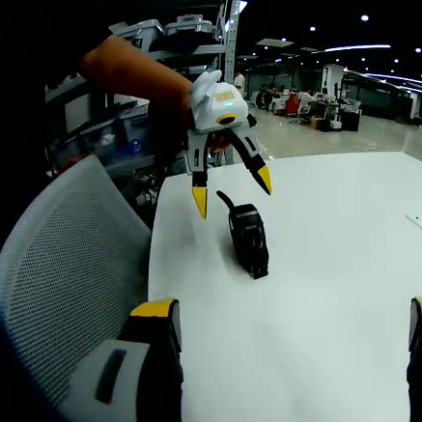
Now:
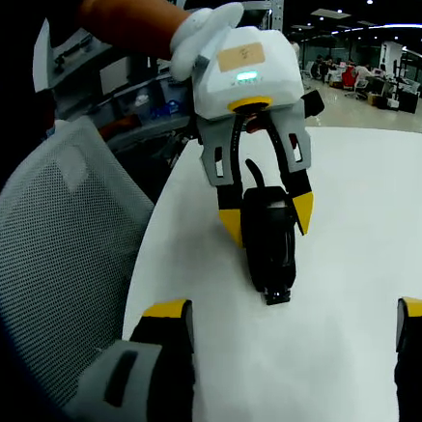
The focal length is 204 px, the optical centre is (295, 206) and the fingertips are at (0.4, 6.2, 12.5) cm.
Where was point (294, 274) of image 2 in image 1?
[267, 256]
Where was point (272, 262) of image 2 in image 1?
[254, 245]
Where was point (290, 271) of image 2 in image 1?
[265, 253]
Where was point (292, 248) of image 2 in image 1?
[264, 239]
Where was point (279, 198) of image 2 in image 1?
[251, 209]
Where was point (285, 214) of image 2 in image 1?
[256, 218]
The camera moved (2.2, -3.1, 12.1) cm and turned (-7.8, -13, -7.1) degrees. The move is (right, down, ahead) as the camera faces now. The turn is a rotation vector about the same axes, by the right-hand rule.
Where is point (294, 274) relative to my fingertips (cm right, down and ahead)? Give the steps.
Same point in image 1: (267, 256)
Lens distortion: small
With the camera's turn undone = (267, 256) rotated by (7.8, 13, 7.1) degrees = (309, 226)
Disparity in y = 226 − 274 = -48 px
Pixels from centre = 226 − 206 = 20 px
Depth = (focal length × move down − pixels from centre × move ahead) ÷ disparity = (204 × (-3.1) − 20 × 12.1) ÷ (-48) = (-632.4 − 242) ÷ (-48) = -874.4 ÷ (-48) = 18.2 cm
Right of the camera ≈ -0.1 cm
Down from the camera ≈ 6.3 cm
Offset = (right, down, depth) − fingertips = (-0.1, 6.3, 18.2) − (0.4, 6.2, 12.5) = (-0.5, 0.1, 5.7) cm
Between the fingers? no
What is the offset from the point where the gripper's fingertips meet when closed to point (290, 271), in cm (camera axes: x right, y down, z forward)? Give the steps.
Same point in image 1: (265, 253)
Lens distortion: small
With the camera's turn undone = (265, 253) rotated by (7.8, 13, 7.1) degrees = (308, 223)
Disparity in y = 223 − 271 = -48 px
Pixels from centre = 223 − 206 = 17 px
Depth = (focal length × move down − pixels from centre × move ahead) ÷ disparity = (204 × (-3.1) − 17 × 12.1) ÷ (-48) = (-632.4 − 205.7) ÷ (-48) = -838.1 ÷ (-48) = 17.5 cm
Right of the camera ≈ -0.5 cm
Down from the camera ≈ 5.8 cm
Offset = (right, down, depth) − fingertips = (-0.5, 5.8, 17.5) − (0.4, 6.2, 12.5) = (-0.9, -0.4, 5.0) cm
Between the fingers? no
